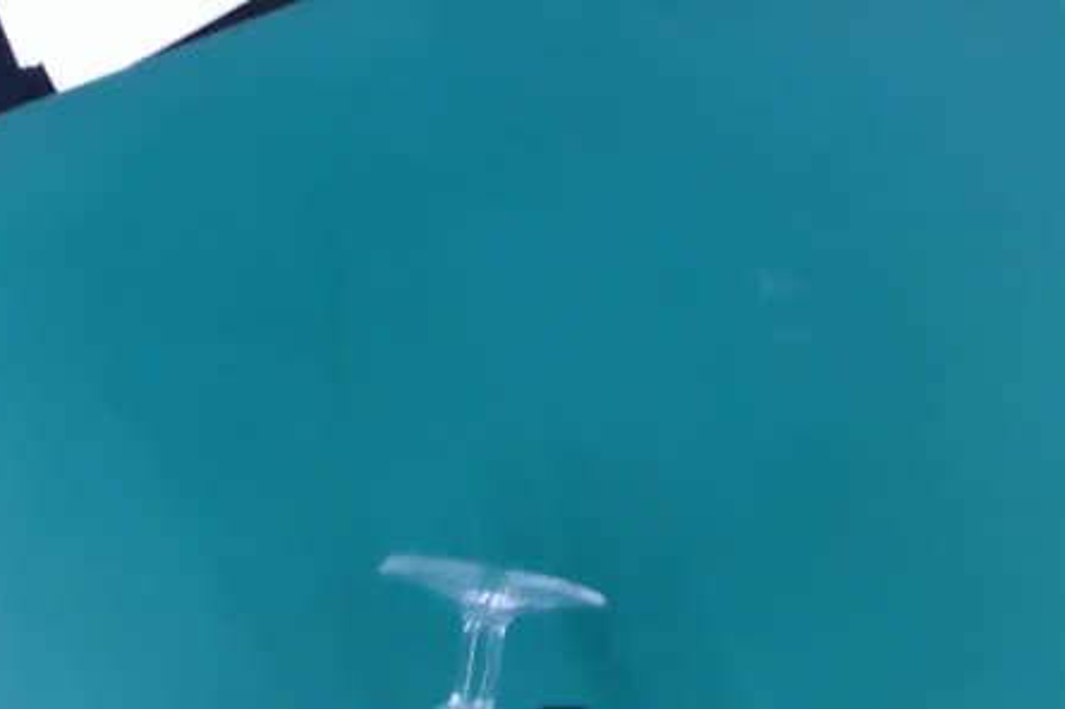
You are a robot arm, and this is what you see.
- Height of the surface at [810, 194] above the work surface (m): 0.000
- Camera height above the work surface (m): 0.358
